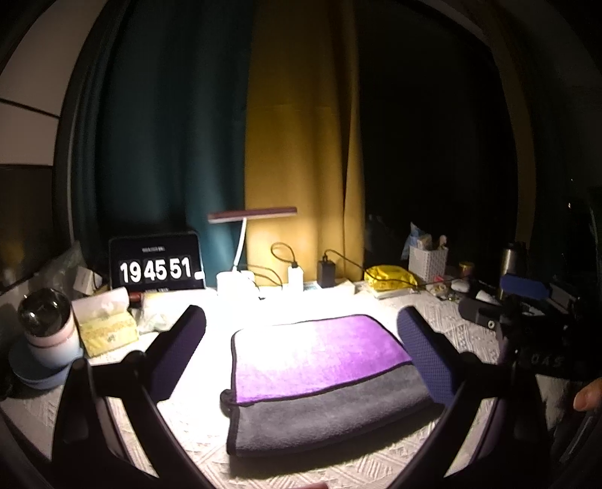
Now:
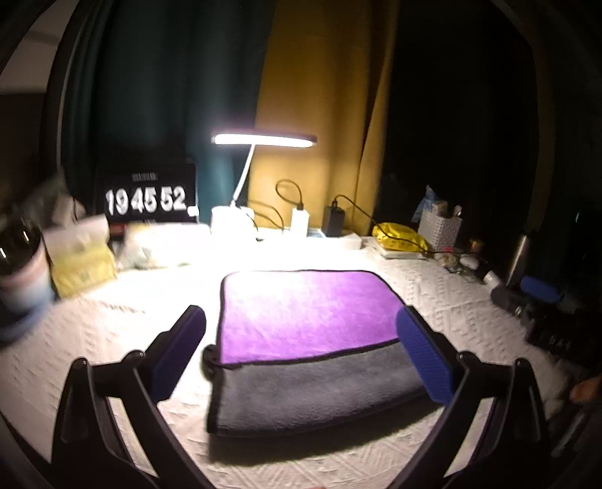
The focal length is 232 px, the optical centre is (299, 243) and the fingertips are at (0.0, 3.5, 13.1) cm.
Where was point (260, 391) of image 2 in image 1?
[269, 420]
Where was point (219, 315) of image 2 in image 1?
[232, 366]
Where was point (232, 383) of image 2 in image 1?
[246, 417]
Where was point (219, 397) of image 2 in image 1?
[236, 427]
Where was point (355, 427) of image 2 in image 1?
[350, 444]
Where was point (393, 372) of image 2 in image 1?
[382, 397]
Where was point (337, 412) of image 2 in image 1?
[332, 431]
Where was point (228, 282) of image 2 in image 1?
[237, 338]
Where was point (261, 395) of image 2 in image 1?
[270, 423]
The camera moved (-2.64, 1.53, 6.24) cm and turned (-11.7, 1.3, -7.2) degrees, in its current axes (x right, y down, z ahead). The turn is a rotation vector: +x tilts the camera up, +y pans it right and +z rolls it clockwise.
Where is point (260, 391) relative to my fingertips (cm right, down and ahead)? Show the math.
In image 1: (269, 420)
Lens distortion: too large to triangulate
Depth by eye ~ 18.6 cm
Right of the camera ~ -3.8 cm
Down from the camera ~ 14.2 cm
Offset = (right, down, depth) - fingertips = (-3.8, 14.2, 18.6) - (0.0, 3.5, 13.1) = (-3.8, 10.7, 5.5) cm
Between the fingers? no
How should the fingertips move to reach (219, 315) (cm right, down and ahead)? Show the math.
In image 1: (232, 366)
Lens distortion: too large to triangulate
Depth by eye ~ 28.5 cm
Right of the camera ~ -10.7 cm
Down from the camera ~ 9.7 cm
Offset = (right, down, depth) - fingertips = (-10.7, 9.7, 28.5) - (0.0, 3.5, 13.1) = (-10.7, 6.2, 15.4) cm
Between the fingers? no
